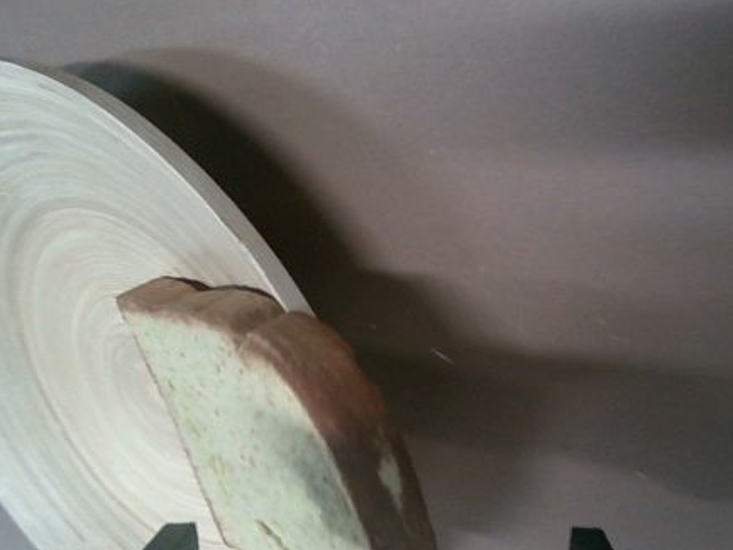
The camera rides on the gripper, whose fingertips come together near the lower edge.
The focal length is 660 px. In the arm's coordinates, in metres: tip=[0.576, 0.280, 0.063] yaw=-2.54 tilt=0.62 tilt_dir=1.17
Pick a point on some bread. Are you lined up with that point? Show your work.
Bread: at (297, 459)
Where the gripper would land if lowered vertically: (394, 541)
Offset right in the picture ≈ -0.031 m
Offset up in the picture ≈ 0.013 m
Picture right, in the arm's axes = (cos(yaw), sin(yaw)) = (cos(-2.54), sin(-2.54)) = (-0.824, -0.566)
Picture up, in the arm's axes = (-sin(yaw), cos(yaw)) = (0.566, -0.824)
Move = offset right × picture right + offset up × picture up = -0.031 × (-0.824, -0.566) + 0.013 × (0.566, -0.824) = (0.033, 0.007) m
Target = tip + move = (0.576, 0.280) + (0.033, 0.007) = (0.609, 0.287) m
Length of the move = √(0.033² + 0.007²) = 0.034 m
Lined up (within 0.02 m)? 0.034 ≥ 0.02, so no
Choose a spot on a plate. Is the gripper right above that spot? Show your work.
Plate: at (7, 288)
Where the gripper would land if lowered vertically: (394, 541)
Offset right in the picture ≈ -0.247 m
Offset up in the picture ≈ 0.004 m
Picture right, in the arm's axes = (cos(yaw), sin(yaw)) = (cos(-2.54), sin(-2.54)) = (-0.824, -0.566)
Picture up, in the arm's axes = (-sin(yaw), cos(yaw)) = (0.566, -0.824)
Move = offset right × picture right + offset up × picture up = -0.247 × (-0.824, -0.566) + 0.004 × (0.566, -0.824) = (0.206, 0.137) m
Target = tip + move = (0.576, 0.280) + (0.206, 0.137) = (0.782, 0.417) m
Length of the move = √(0.206² + 0.137²) = 0.247 m
Lined up (within 0.02 m)? 0.247 ≥ 0.02, so no
